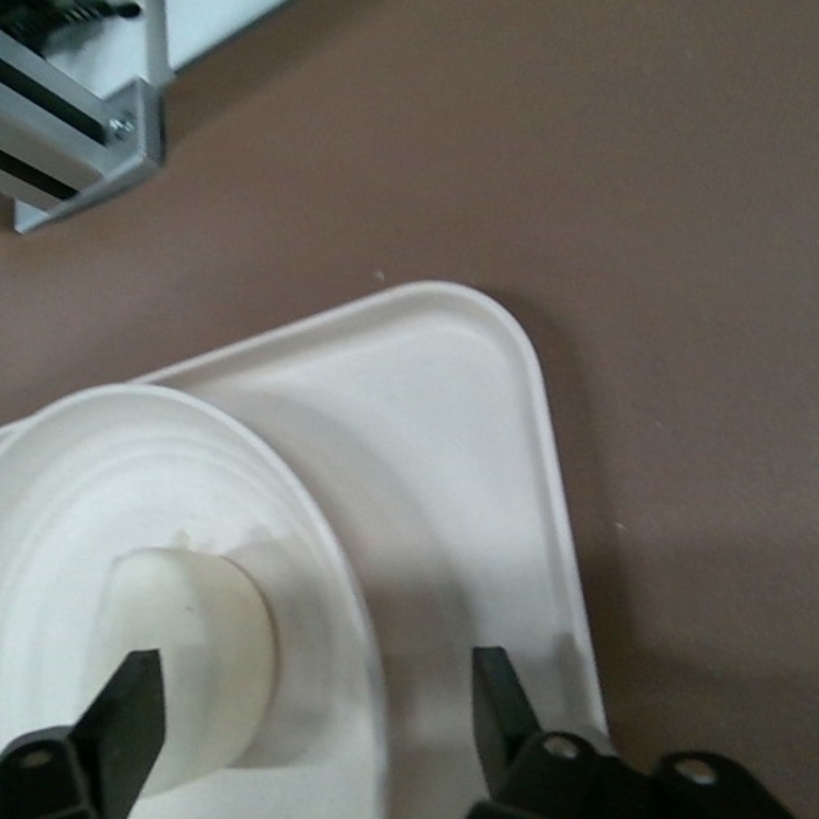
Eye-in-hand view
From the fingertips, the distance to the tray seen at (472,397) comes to 3 in.
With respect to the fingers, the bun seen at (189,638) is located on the left.
